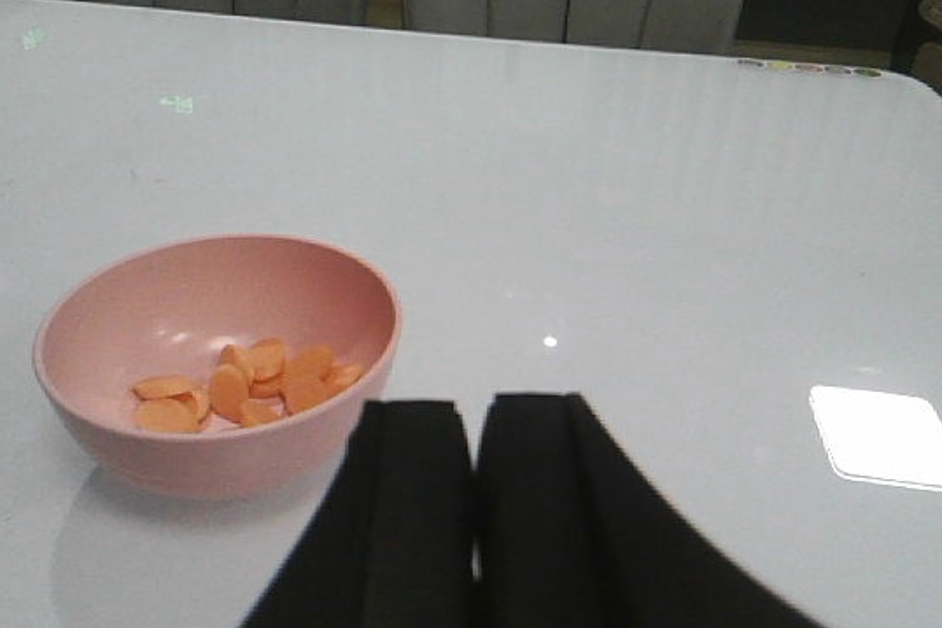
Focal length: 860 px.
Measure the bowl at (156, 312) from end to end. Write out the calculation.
Physical span ≈ 12.3 cm
Opposite edges: (34, 366), (391, 366)
Apparent span = 391 − 34 = 357 px
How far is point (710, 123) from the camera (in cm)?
71.1
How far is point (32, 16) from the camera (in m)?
0.88
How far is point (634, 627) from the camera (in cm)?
7.0
